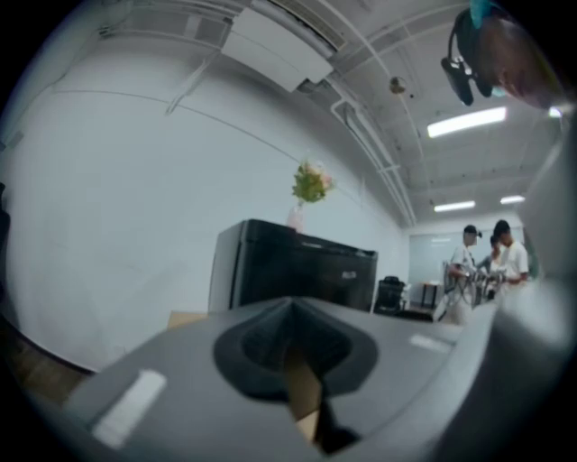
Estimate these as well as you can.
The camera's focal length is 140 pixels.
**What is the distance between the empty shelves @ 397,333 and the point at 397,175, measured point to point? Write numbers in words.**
Not in view

**What's the distance to the fridge from the camera position? Write numbers in words.**
Nineteen centimetres

